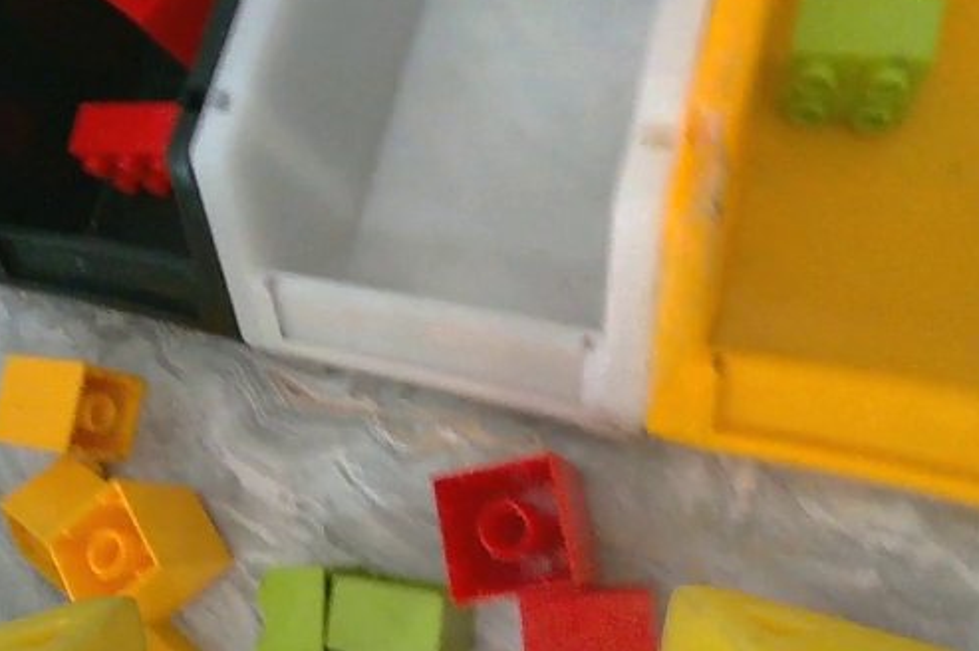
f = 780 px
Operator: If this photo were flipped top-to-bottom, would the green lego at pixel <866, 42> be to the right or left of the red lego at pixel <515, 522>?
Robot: right
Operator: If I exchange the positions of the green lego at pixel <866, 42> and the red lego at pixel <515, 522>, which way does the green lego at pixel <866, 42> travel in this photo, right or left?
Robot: left
